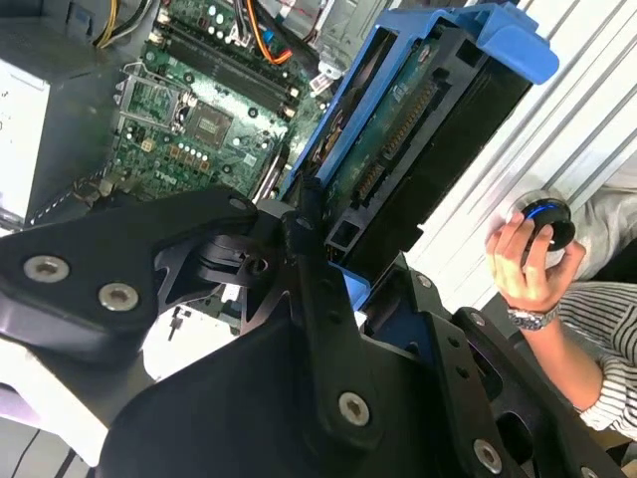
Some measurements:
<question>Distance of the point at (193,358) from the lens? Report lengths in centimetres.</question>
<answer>65.9 cm</answer>
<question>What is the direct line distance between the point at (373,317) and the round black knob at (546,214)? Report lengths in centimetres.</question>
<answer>42.3 cm</answer>
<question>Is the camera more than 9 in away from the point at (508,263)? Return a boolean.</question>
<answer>True</answer>
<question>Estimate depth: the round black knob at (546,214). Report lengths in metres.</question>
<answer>0.463 m</answer>
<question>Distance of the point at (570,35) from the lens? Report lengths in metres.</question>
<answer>0.404 m</answer>
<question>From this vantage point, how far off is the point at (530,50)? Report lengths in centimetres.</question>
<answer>9.1 cm</answer>
